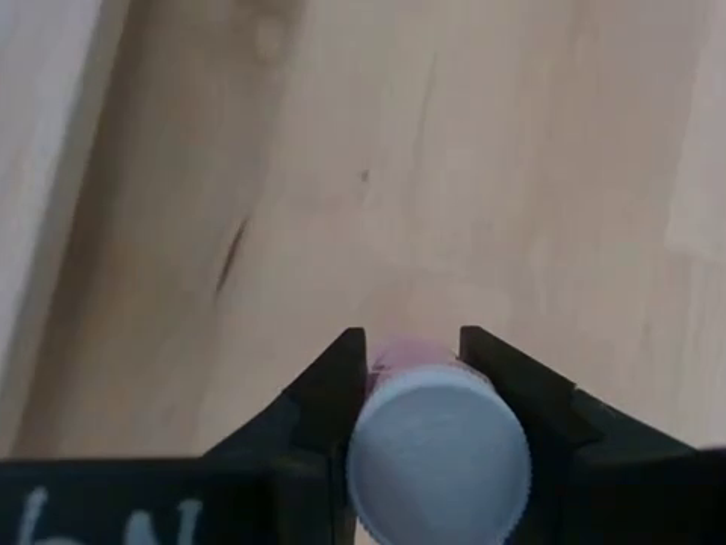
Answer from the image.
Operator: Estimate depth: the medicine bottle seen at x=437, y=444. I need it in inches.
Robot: 2.6 in
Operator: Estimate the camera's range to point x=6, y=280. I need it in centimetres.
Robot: 12.2 cm
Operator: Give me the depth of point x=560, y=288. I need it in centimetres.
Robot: 17.0 cm
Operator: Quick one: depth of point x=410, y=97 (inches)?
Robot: 6.8 in
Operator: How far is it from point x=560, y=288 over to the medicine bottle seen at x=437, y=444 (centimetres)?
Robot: 12.0 cm
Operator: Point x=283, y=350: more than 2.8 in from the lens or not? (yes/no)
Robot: yes
